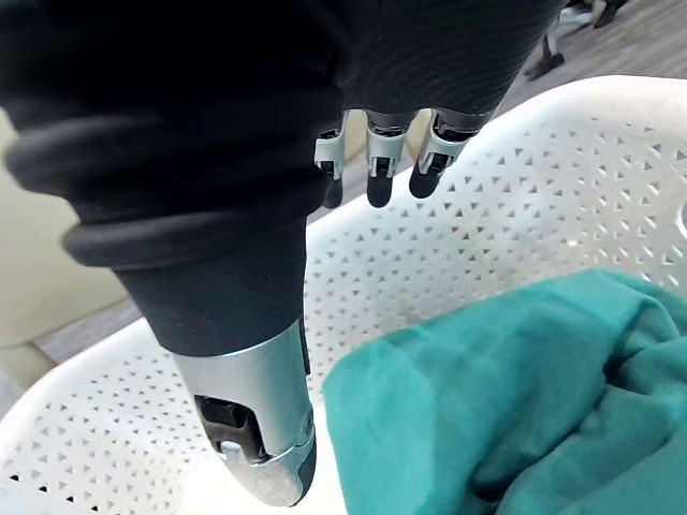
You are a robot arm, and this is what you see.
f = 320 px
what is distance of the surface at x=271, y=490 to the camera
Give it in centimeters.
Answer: 9.0 cm
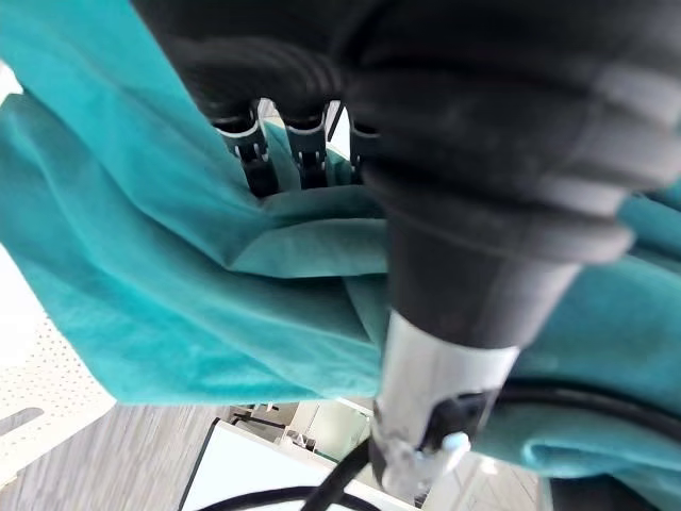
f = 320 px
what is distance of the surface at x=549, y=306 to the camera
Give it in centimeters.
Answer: 6.8 cm
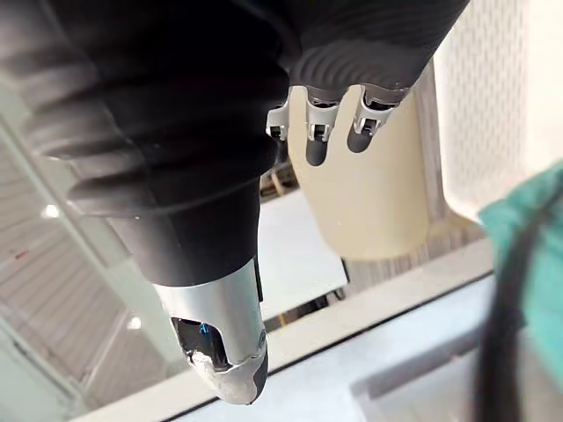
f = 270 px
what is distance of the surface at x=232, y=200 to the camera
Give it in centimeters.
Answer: 6.0 cm
